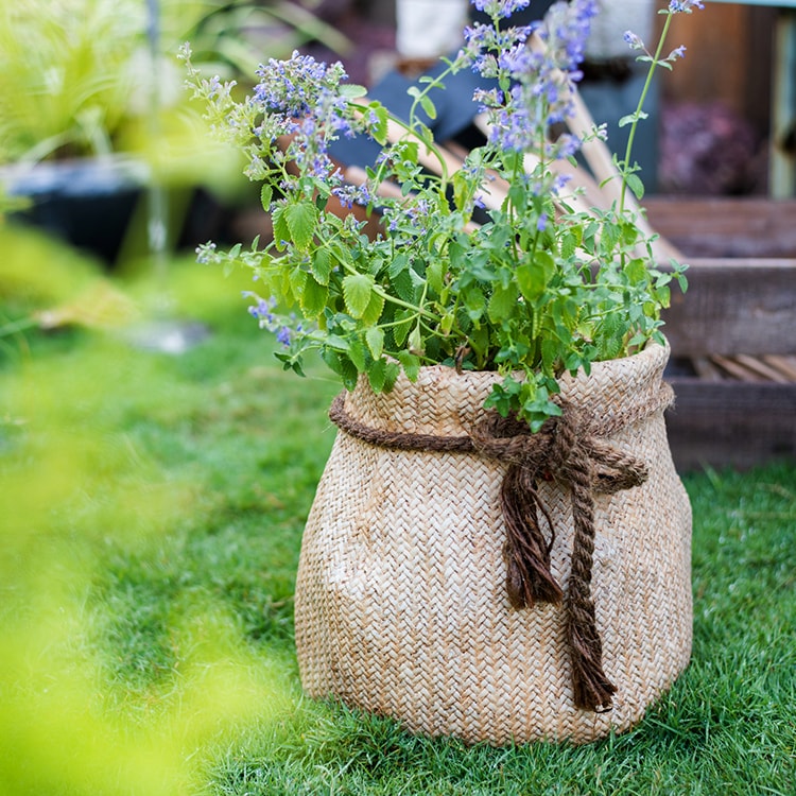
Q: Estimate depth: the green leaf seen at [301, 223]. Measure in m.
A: 0.99
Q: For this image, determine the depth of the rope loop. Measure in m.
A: 1.00
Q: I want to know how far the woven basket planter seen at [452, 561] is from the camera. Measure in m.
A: 1.02
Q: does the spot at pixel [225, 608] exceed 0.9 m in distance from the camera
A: Yes
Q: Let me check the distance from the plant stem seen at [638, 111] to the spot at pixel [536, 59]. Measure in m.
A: 0.14
